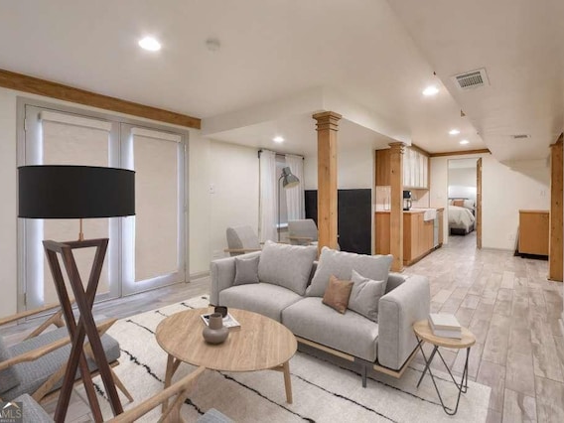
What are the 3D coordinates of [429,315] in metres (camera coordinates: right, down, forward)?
(1.05, 0.74, 2.22)

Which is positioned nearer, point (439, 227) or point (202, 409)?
point (202, 409)

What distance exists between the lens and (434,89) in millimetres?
3454

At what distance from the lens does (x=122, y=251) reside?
397cm

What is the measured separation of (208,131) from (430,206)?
636 cm

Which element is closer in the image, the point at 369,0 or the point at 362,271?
the point at 369,0

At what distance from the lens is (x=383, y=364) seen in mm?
2060

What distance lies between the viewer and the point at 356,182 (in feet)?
19.9

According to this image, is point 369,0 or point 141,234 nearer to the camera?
point 369,0

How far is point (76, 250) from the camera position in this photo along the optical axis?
3.46 m

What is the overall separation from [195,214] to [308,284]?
249 cm

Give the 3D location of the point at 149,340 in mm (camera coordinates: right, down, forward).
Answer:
(-1200, 1163, 2781)

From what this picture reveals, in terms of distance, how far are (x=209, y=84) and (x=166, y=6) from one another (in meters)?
1.35

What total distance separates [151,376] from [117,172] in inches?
63.1

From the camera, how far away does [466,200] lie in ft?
38.2

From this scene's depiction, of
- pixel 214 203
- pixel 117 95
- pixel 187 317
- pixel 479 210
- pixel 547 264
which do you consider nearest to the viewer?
pixel 187 317

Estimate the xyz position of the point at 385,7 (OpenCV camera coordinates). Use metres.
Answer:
(0.66, -1.31, 1.99)

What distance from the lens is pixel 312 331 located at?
2387mm

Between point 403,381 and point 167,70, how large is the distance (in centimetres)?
330

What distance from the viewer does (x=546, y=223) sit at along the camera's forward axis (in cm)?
645

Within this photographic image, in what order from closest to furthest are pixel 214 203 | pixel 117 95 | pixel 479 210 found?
pixel 117 95 → pixel 214 203 → pixel 479 210

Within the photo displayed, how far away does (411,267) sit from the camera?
5.83 m

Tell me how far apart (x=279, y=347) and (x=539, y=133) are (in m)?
4.89
